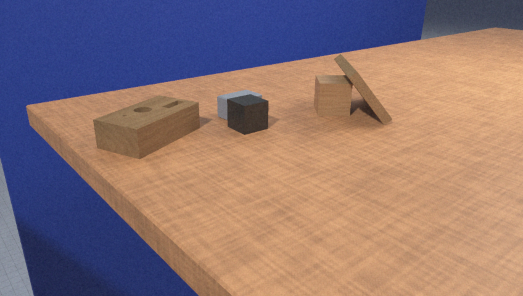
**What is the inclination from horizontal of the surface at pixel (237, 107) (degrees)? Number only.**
90

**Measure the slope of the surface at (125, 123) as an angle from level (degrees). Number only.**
1

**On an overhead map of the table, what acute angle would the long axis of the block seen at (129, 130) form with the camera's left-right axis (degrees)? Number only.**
63

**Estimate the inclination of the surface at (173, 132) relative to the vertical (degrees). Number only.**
0

